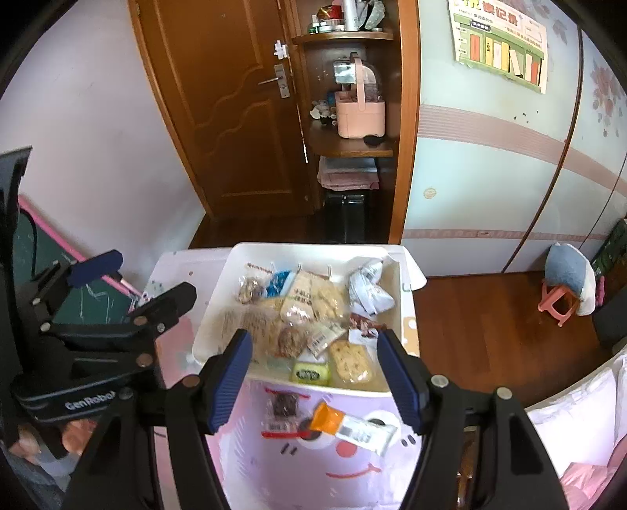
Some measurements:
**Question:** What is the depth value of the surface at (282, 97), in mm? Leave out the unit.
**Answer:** 981

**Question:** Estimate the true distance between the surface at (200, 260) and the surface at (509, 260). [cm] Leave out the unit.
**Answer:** 148.1

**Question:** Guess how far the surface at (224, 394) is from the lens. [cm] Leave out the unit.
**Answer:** 7.8

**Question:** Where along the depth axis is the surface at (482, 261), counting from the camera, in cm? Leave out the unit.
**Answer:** 106.0

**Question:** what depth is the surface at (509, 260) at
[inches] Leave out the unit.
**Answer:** 40.6

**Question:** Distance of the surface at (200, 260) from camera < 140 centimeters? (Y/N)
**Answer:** Y

